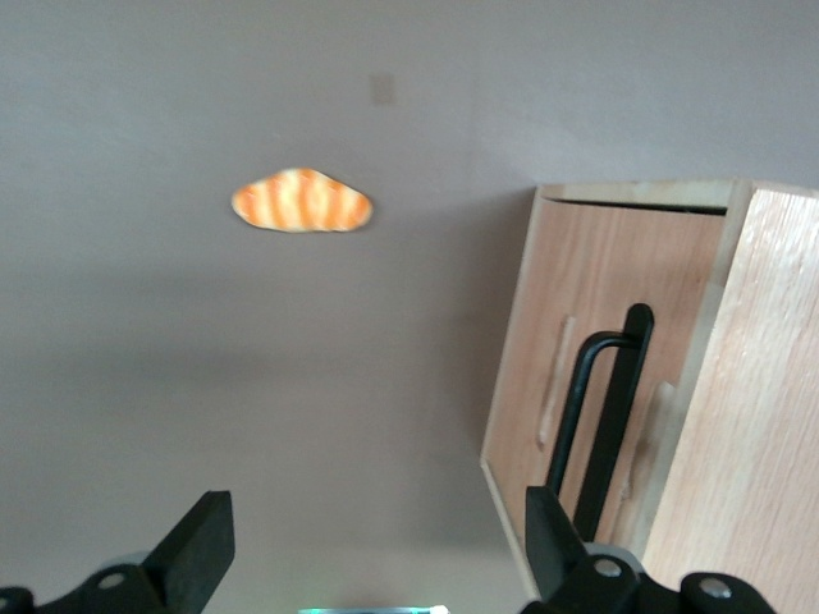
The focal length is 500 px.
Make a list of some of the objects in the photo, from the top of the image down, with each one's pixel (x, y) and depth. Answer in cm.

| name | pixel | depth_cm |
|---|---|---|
| orange striped bread | [301, 200] | 49.1 |
| wooden cabinet | [717, 467] | 25.4 |

